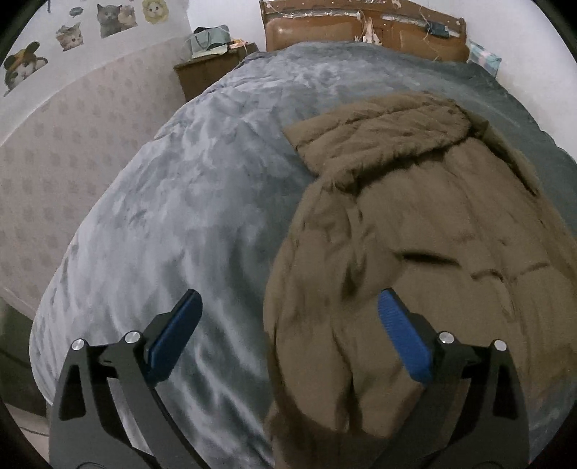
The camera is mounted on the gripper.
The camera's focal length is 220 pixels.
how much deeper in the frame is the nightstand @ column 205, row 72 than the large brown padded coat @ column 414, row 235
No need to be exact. 123 cm, approximately.
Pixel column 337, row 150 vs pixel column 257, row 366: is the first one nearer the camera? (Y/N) N
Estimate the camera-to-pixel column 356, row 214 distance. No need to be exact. The depth is 22 cm.
